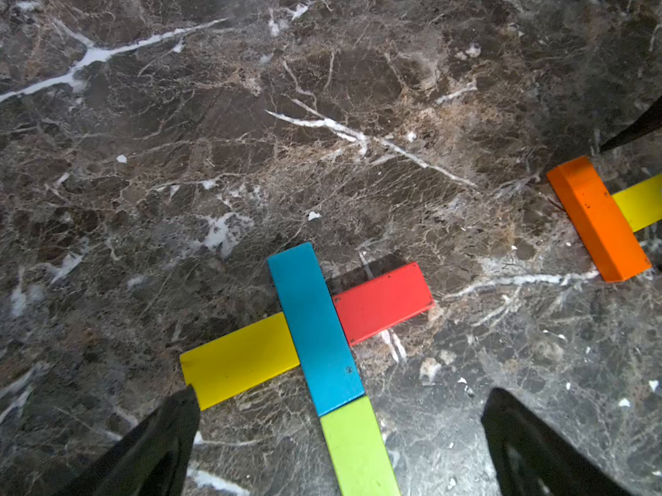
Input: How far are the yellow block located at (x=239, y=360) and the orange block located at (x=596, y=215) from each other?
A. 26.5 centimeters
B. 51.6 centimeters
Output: A
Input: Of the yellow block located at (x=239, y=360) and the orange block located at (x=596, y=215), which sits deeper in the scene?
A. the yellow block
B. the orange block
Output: B
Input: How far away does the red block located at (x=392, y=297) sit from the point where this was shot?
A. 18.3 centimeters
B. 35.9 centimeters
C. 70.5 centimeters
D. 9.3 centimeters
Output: A
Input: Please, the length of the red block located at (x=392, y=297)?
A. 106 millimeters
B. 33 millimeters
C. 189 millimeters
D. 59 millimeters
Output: D
